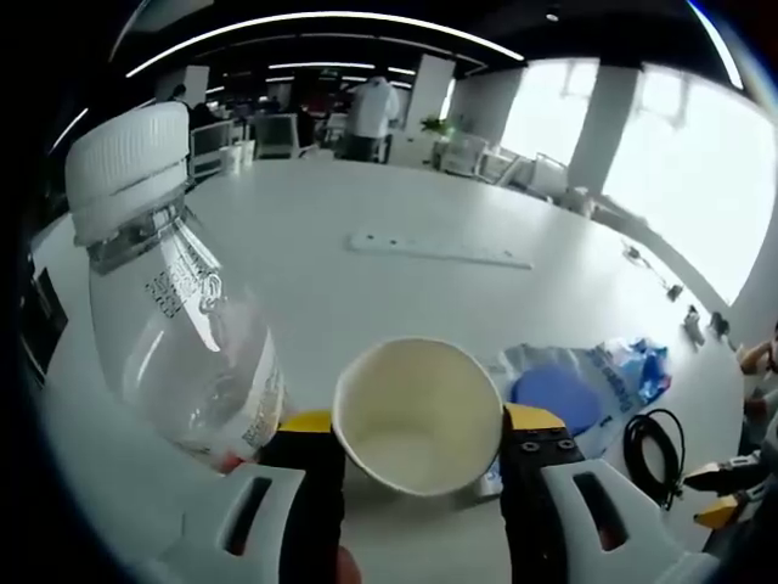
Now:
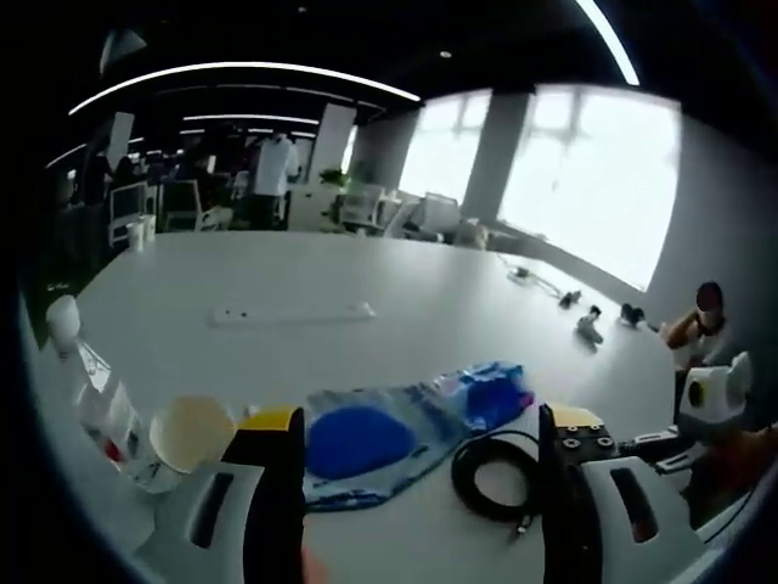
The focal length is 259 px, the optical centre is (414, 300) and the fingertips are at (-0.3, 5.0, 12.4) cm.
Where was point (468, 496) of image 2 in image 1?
[634, 470]
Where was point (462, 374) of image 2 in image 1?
[622, 345]
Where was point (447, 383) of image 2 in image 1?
[616, 353]
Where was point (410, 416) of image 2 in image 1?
[596, 382]
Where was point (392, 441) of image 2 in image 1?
[586, 407]
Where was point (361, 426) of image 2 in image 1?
[560, 388]
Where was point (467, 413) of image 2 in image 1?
[640, 385]
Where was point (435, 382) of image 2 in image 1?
[607, 349]
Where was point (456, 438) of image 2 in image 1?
[632, 410]
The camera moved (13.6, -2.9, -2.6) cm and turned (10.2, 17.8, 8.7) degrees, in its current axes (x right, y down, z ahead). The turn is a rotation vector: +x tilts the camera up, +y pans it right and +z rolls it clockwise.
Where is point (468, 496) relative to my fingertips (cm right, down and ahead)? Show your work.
Match in image 1: (634, 470)
Lens distortion: too large to triangulate
Depth ≈ 19.2 cm
Right of the camera ≈ 5.2 cm
Down from the camera ≈ 18.8 cm
From the fingertips = (right, down, depth) − fingertips = (5.2, 18.8, 19.2) − (-0.3, 5.0, 12.4) = (5.5, 13.8, 6.8) cm
Is that point where the fingertips would close? no
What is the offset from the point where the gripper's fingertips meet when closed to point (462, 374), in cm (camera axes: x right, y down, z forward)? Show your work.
Match in image 1: (622, 345)
Lens distortion: too large to triangulate
Depth ≈ 37.0 cm
Right of the camera ≈ 7.2 cm
Down from the camera ≈ 10.9 cm
From the fingertips = (right, down, depth) − fingertips = (7.2, 10.9, 37.0) − (-0.3, 5.0, 12.4) = (7.5, 5.9, 24.6) cm
Is that point where the fingertips would close? no
